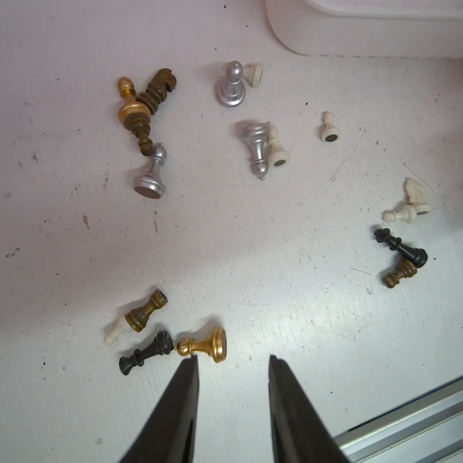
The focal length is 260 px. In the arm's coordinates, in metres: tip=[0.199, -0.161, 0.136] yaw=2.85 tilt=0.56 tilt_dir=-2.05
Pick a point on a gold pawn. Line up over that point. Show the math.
Gold pawn: at (207, 346)
Going straight down, the gripper lands at: (214, 303)
Gap right in the image ≈ -0.006 m
Gap up in the image ≈ -0.028 m
Image right, in the arm's axes = (cos(yaw), sin(yaw)) = (cos(2.85), sin(2.85)) = (-0.958, 0.287)
Image up, in the arm's axes = (-sin(yaw), cos(yaw)) = (-0.287, -0.958)
Move = gap right × image right + gap up × image up = -0.006 × (-0.958, 0.287) + (-0.028) × (-0.287, -0.958) = (0.014, 0.025) m
Target = tip + move = (0.199, -0.161) + (0.014, 0.025) = (0.213, -0.136) m
Distance to move = √(0.014² + 0.025²) = 0.029 m
Lined up before moving (within 0.02 m)? 0.029 ≥ 0.02, so no
